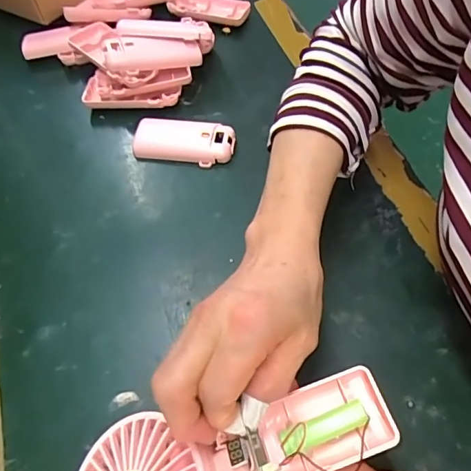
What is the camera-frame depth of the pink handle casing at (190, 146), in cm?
43.2
